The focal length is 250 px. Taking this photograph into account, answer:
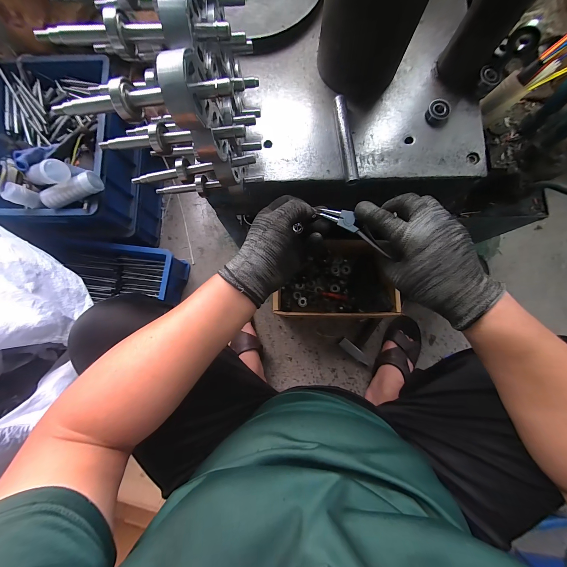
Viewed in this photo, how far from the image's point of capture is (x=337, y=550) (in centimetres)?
19.0

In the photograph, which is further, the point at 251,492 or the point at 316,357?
the point at 316,357

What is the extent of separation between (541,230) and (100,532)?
1257 mm

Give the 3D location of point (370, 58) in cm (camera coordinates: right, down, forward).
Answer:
(12.7, -32.7, 35.9)

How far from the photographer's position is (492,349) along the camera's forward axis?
260mm

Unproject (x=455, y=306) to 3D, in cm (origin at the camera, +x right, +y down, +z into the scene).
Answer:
(18.3, 2.4, 26.2)

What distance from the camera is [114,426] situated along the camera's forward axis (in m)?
0.248

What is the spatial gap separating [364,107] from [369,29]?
0.090 m

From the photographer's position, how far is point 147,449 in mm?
366

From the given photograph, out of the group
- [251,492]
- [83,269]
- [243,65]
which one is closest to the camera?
[251,492]

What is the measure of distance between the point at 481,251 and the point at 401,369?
1.668 ft

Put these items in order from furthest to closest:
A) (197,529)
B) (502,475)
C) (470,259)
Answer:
(502,475), (470,259), (197,529)

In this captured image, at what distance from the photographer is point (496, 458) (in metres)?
0.326

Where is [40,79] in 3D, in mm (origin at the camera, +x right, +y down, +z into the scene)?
(-638, -537, 651)

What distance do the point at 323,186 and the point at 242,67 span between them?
9.95 inches

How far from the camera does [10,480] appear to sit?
0.209 m

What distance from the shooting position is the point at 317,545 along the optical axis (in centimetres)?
20.2

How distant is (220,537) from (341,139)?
0.478 meters

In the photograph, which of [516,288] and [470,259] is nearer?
[470,259]

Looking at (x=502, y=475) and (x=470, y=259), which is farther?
(x=502, y=475)

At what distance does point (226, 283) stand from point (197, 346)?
0.268 feet

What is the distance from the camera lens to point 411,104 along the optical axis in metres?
0.402

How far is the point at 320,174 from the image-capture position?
15.29 inches
